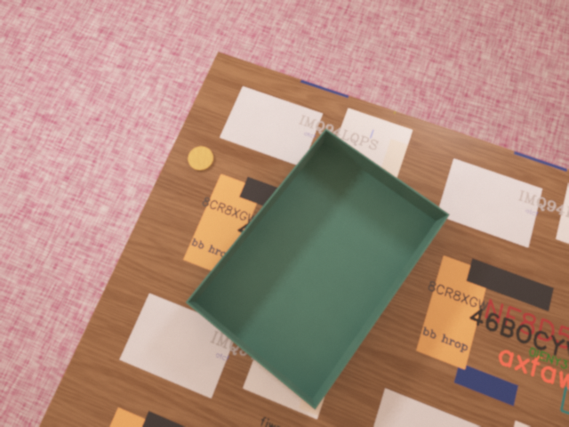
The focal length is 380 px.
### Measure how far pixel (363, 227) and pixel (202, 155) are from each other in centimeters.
17

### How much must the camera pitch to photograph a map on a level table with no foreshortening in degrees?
13

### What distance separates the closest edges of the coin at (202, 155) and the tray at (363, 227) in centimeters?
7

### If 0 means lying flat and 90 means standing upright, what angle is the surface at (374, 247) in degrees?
0

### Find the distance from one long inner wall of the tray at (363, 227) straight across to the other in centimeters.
13

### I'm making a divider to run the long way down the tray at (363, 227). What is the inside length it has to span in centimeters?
19

